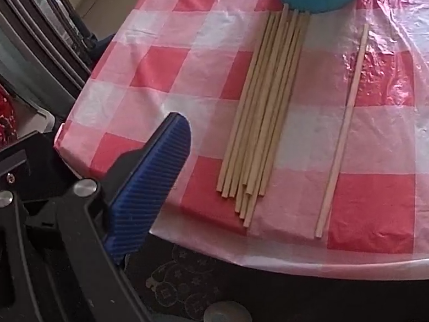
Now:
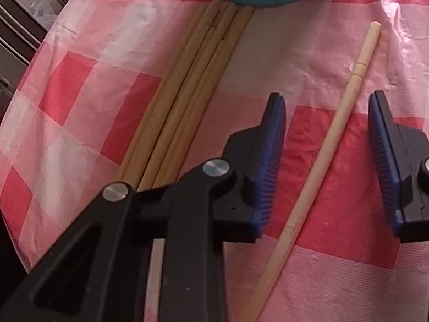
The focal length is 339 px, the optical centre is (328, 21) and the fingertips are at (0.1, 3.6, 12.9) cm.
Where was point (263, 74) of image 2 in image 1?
[329, 42]
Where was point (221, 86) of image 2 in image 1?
[304, 50]
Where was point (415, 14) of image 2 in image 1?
[399, 13]
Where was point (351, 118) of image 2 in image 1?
[379, 54]
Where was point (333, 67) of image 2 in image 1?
[365, 36]
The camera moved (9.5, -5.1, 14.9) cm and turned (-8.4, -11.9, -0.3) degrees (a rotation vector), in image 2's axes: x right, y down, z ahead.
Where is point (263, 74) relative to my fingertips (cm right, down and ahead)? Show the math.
In image 1: (329, 42)
Lens distortion: small
Without the rotation = (329, 42) rotated by (8.4, 11.9, 0.3) degrees = (401, -8)
Parallax in x = 401 - 263 = 138 px
Pixels from centre = 401 - 328 = 73 px
Depth = (focal length · move right - pixels from centre · move ahead) / parallax = (339 · 9.5 - 73 · 14.9) / 138 = (3220.5 - 1087.7) / 138 = 2132.8 / 138 = 15.5 cm
Right of the camera = (x - centre x) · depth / focal length = (263 - 328) · 15.5 / 339 = -3.0 cm
Down from the camera = (y - centre y) · depth / focal length = (74 - 21) · 15.5 / 339 = 2.4 cm
Offset = (right, down, depth) - fingertips = (-3.0, 2.4, 15.5) - (0.1, 3.6, 12.9) = (-3.1, -1.2, 2.6) cm
Is that point where the fingertips would close? no
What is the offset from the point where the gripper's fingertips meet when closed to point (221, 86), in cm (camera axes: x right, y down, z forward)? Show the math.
In image 1: (304, 50)
Lens distortion: small
Without the rotation = (304, 50) rotated by (8.4, 11.9, 0.3) degrees = (375, 0)
Parallax in x = 375 - 221 = 154 px
Pixels from centre = 375 - 328 = 47 px
Depth = (focal length · move right - pixels from centre · move ahead) / parallax = (339 · 9.5 - 47 · 14.9) / 154 = (3220.5 - 700.3) / 154 = 2520.2 / 154 = 16.4 cm
Right of the camera ≈ -5.4 cm
Down from the camera ≈ 3.3 cm
Offset = (right, down, depth) - fingertips = (-5.4, 3.3, 16.4) - (0.1, 3.6, 12.9) = (-5.5, -0.3, 3.5) cm
Is that point where the fingertips would close? no
